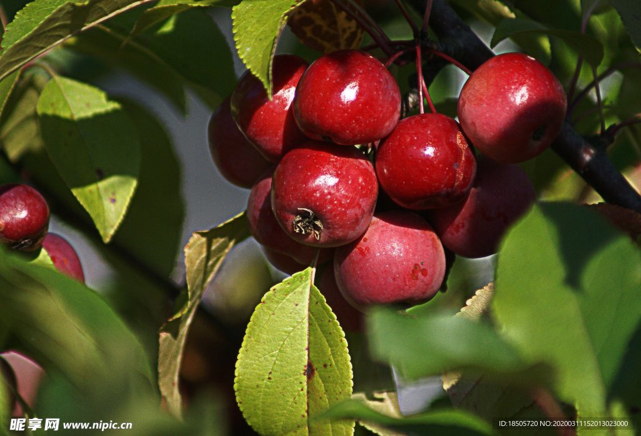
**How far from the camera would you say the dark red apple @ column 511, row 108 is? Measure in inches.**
12.9 inches

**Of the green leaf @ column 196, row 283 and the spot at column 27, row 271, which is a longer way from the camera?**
the green leaf @ column 196, row 283

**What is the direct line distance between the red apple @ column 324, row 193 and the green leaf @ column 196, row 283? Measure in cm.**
8.1 centimeters

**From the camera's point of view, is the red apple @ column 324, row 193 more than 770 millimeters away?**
no

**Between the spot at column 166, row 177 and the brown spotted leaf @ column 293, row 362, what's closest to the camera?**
the brown spotted leaf @ column 293, row 362

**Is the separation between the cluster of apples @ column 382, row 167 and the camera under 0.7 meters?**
yes

